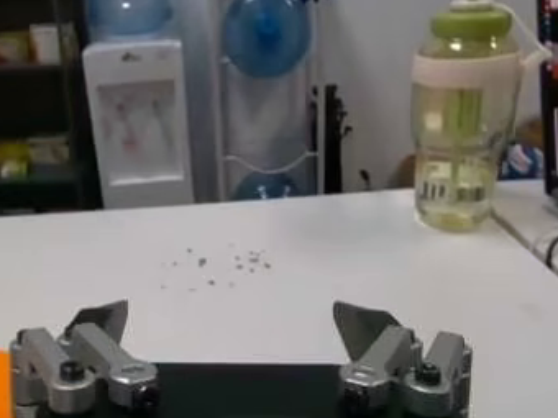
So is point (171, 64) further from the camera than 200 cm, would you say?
no
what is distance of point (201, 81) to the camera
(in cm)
198.8 cm or so.
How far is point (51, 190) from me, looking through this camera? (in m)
It's about 1.945 m away.
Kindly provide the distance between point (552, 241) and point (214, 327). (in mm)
approx 354 mm
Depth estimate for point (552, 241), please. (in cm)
I'd say 58.1 cm.
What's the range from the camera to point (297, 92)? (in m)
2.054 m.
